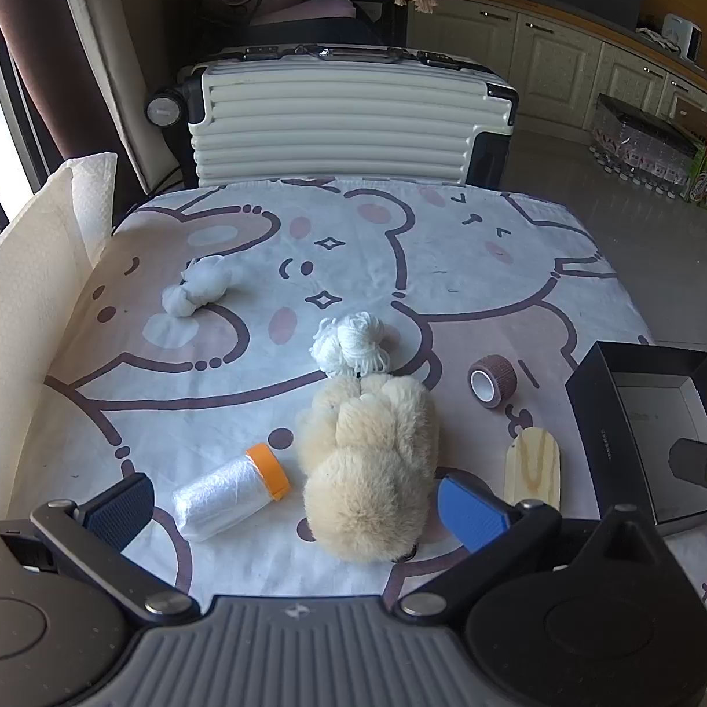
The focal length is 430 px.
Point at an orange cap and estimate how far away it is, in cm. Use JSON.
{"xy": [269, 472], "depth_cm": 30.4}
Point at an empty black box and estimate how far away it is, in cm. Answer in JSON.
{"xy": [586, 406], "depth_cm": 33.8}
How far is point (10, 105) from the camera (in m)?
0.42
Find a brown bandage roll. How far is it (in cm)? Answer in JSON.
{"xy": [491, 380], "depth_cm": 34.5}
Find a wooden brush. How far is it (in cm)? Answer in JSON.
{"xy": [531, 467], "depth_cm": 31.0}
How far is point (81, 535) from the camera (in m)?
0.08
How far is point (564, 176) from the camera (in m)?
1.02
